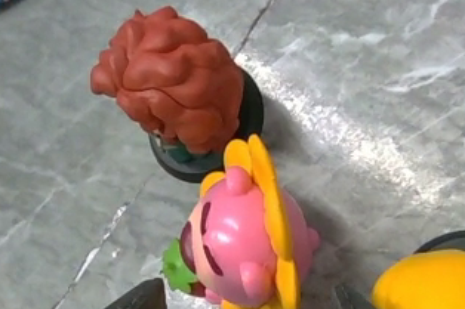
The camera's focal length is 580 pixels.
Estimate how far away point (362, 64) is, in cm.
19.8
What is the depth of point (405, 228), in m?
0.187
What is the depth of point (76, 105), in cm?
24.0
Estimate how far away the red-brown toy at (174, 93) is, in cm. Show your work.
Actual span ≈ 3.4 cm
Opposite edges: (140, 125), (225, 47)
Span in pixels = √((225 - 140)² + (125 - 47)²) = 115 px
Distance = focal length × actual span / span in pixels = 580 × 3.4 / 115 = 17.1 cm
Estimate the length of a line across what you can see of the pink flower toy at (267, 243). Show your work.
Actual span ≈ 3.7 cm
Opposite edges: (197, 206), (310, 266)
Span in pixels = √((310 - 197)² + (266 - 206)²) = 128 px
